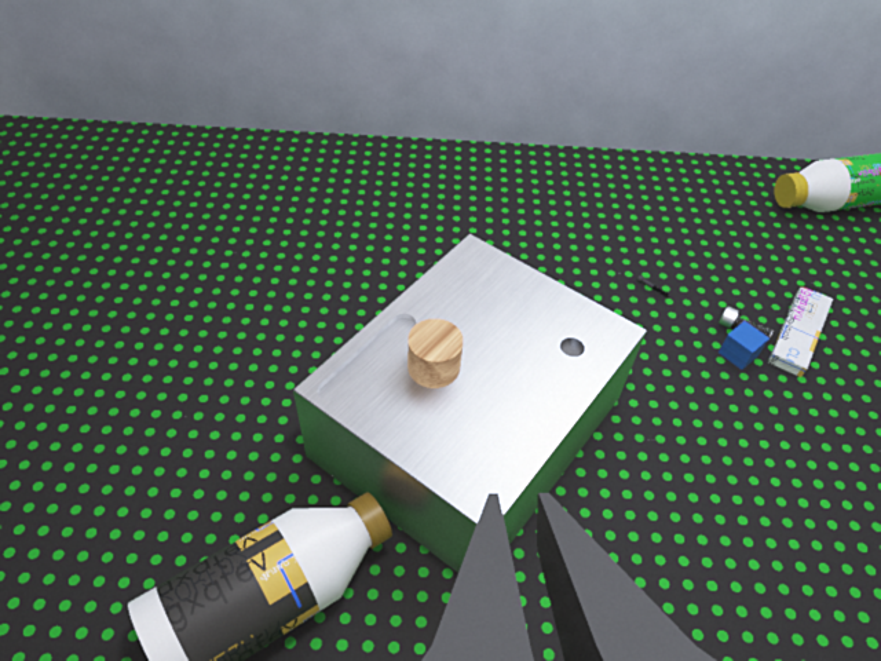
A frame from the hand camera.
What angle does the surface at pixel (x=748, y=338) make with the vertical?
89 deg
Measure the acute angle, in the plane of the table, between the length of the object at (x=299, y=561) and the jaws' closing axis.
35 deg
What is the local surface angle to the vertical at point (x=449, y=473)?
90 deg
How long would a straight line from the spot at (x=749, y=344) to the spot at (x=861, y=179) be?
23 cm
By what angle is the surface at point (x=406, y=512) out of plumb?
0 deg
